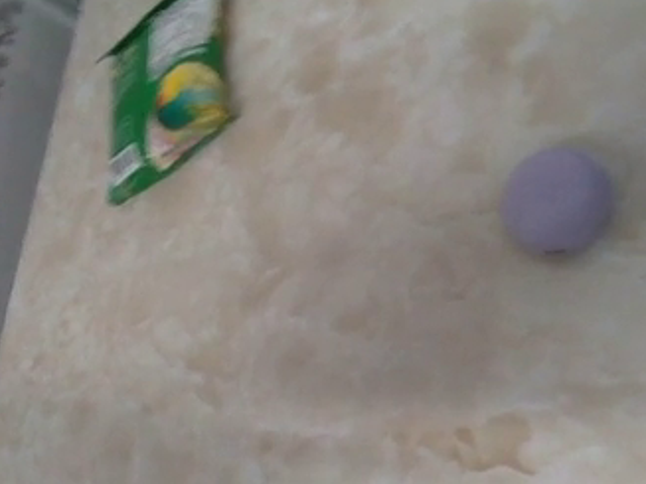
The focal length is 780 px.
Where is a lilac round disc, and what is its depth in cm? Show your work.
Location: (558, 196)
Edge pixels: (502, 200), (611, 200)
Size in the image = 611 − 502 = 109 px
Physical size ≈ 4.8 cm
Distance = focal length × physical size ÷ size in the image = 780 × 4.8 ÷ 109 = 34.3 cm
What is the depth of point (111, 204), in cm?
60.9
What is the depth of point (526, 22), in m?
0.400
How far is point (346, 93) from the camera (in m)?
0.476
